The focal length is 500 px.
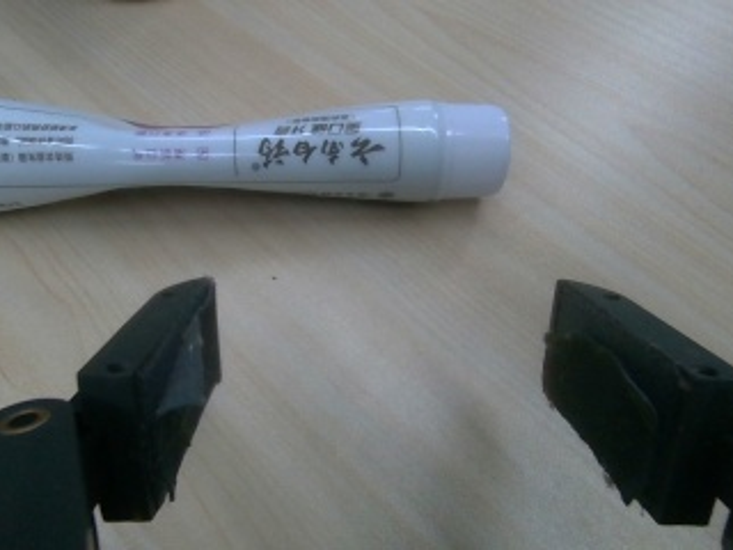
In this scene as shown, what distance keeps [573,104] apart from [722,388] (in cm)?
15.0

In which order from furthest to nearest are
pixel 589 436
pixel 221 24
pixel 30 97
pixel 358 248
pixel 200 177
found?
pixel 221 24, pixel 30 97, pixel 358 248, pixel 200 177, pixel 589 436

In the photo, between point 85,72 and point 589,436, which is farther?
point 85,72

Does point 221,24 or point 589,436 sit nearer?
point 589,436

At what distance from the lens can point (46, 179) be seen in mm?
129

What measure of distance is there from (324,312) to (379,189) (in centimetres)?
3.8

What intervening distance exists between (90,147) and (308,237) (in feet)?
0.211

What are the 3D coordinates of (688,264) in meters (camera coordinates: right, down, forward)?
(0.098, -0.003, 0.157)

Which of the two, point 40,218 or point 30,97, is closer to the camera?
point 40,218

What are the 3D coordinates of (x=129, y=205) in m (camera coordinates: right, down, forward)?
(-0.075, -0.022, 0.153)

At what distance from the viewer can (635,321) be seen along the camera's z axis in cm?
7.8

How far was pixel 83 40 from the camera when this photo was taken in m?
0.189

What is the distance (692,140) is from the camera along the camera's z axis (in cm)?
18.4

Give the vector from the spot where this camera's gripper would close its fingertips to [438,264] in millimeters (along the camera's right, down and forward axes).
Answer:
(20, -10, 38)

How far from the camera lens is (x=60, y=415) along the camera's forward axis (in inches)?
2.37

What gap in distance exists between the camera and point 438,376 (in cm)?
13.4

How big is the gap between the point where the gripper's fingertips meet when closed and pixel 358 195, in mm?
41

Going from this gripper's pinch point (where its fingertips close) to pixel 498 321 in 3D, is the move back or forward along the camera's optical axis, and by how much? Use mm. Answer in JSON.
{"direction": "forward", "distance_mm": 30}

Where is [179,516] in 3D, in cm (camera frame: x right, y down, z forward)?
(-4.3, 5.6, 11.2)

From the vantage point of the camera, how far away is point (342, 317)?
0.140m

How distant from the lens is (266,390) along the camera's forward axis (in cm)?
12.8

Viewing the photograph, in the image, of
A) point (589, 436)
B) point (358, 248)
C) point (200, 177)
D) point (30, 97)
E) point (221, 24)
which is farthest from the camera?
point (221, 24)

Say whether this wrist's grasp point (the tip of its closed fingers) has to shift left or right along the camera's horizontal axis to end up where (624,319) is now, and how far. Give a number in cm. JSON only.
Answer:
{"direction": "right", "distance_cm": 3.8}

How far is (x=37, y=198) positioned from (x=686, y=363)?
0.501 ft

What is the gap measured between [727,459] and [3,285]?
0.168 m

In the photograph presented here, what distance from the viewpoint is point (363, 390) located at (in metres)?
0.130

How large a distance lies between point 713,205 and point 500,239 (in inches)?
2.95
